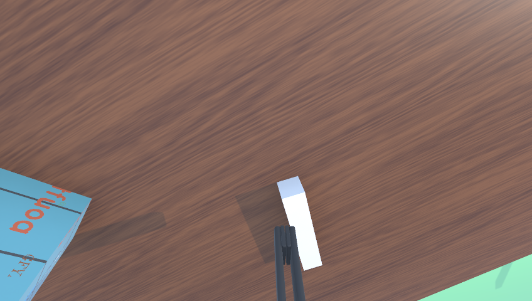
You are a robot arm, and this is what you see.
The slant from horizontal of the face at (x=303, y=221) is 0°.
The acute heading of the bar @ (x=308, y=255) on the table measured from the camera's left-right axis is 75°.
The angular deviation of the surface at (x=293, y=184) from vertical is 0°.
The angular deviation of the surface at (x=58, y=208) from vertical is 0°.
